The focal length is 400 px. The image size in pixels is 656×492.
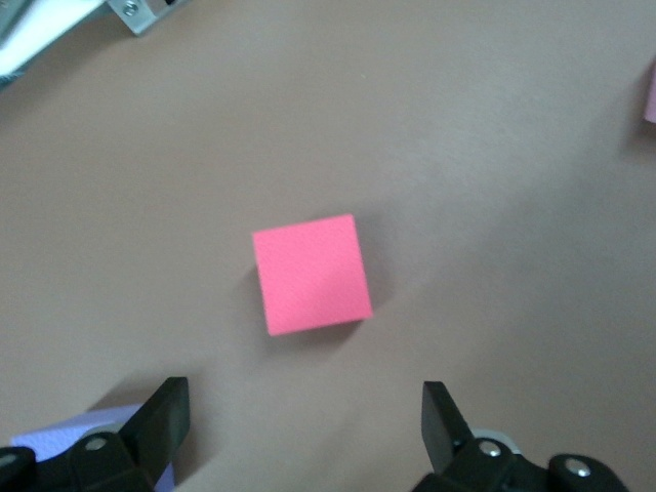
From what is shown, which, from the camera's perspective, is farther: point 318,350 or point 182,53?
point 182,53

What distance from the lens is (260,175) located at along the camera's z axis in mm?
298

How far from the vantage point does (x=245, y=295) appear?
0.933 feet

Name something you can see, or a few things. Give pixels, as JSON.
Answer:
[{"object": "pale pink block", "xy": [653, 108]}, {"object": "purple cube", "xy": [113, 424]}]

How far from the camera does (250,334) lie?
0.918ft

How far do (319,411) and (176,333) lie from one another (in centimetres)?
11.4

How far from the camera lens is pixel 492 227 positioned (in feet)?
0.936

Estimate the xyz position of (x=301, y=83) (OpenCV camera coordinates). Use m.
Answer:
(-0.023, -0.130, 0.308)

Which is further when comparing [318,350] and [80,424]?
[318,350]

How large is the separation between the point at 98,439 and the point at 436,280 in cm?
22.4

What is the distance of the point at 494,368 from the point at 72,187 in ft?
1.106

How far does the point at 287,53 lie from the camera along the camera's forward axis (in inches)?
12.31

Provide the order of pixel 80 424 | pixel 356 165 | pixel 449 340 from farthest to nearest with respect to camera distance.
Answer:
pixel 356 165 > pixel 449 340 > pixel 80 424

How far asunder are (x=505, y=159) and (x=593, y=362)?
0.154 meters

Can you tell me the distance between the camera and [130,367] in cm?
27.9

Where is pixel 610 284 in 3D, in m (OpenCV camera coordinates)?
(0.196, 0.024, 0.276)

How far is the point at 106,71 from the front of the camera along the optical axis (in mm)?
315

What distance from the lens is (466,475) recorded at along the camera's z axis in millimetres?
92
